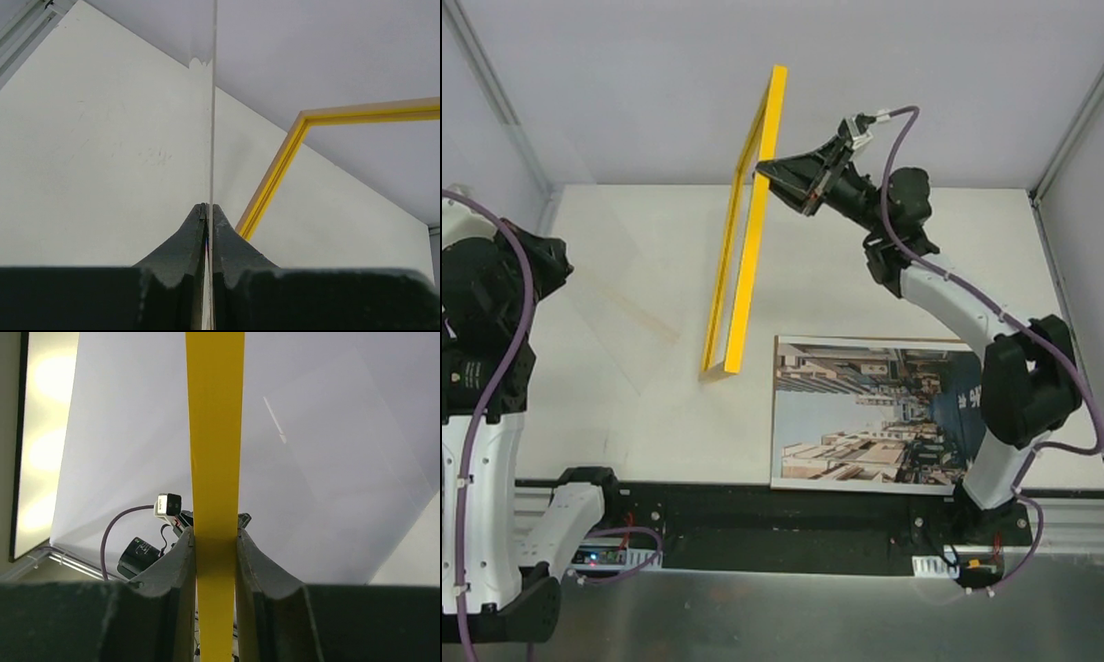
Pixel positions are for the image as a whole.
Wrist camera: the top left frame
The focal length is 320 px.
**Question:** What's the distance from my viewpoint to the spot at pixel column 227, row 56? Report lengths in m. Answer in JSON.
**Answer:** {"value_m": 0.653}

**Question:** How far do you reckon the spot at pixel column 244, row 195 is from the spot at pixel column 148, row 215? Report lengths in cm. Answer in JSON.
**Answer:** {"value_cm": 20.4}

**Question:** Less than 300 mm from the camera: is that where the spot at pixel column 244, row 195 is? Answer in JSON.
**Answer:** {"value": false}

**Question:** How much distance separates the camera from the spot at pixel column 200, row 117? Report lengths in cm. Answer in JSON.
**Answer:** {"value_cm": 66.3}

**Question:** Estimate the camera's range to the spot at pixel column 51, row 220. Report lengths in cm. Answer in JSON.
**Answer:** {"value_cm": 44.6}

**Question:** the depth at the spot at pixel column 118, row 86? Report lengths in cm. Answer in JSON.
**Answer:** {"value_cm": 58.8}

